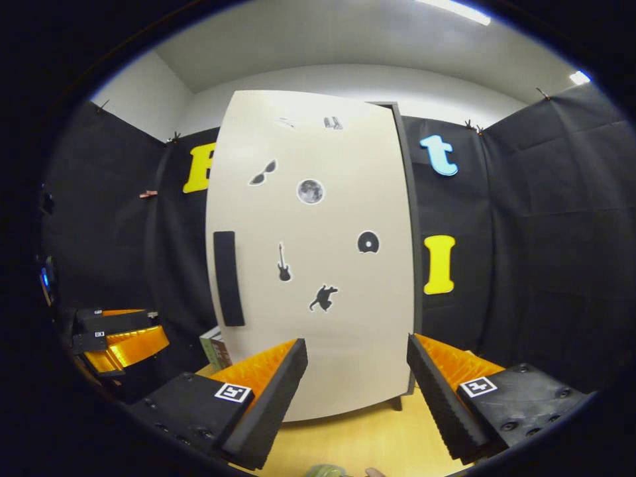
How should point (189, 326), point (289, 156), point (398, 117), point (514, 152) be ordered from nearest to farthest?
1. point (289, 156)
2. point (398, 117)
3. point (514, 152)
4. point (189, 326)

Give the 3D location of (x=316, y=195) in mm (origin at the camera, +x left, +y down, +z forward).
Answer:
(4, -84, 364)

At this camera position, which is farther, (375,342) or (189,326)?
(189,326)

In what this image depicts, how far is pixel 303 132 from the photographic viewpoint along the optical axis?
0.362 meters

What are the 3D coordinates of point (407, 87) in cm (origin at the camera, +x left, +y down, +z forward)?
(-55.3, -120.5, 101.6)

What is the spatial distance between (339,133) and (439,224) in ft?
2.490

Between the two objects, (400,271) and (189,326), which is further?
(189,326)

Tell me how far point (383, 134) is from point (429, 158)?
0.694 metres

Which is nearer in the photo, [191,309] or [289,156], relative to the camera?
[289,156]

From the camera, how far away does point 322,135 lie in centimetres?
37.1

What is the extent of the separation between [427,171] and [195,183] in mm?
1207

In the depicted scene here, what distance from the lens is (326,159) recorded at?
14.61 inches

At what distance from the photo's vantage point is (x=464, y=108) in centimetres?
95.0

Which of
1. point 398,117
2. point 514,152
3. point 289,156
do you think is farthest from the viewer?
point 514,152

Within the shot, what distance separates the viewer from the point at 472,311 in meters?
0.853

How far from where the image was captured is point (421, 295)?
1.248ft

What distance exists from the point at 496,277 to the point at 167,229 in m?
1.807

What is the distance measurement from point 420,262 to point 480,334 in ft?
3.393

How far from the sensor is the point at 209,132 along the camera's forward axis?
3.323 ft

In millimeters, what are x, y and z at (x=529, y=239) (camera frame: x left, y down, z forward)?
(-971, -4, 618)

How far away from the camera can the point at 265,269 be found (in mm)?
335

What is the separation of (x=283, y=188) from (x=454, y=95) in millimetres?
1620

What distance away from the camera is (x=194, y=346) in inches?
37.17
